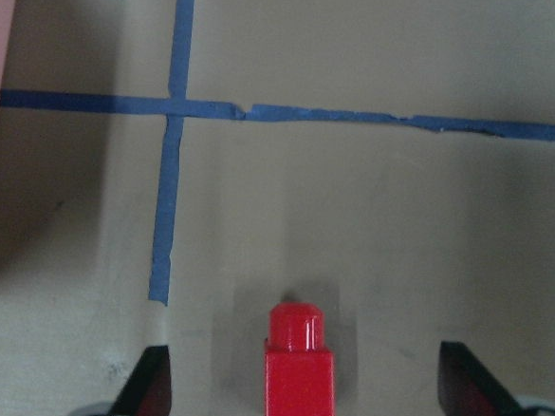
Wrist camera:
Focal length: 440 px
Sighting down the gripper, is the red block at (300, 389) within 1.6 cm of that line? no
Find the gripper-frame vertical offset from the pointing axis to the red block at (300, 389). down 3.2 cm
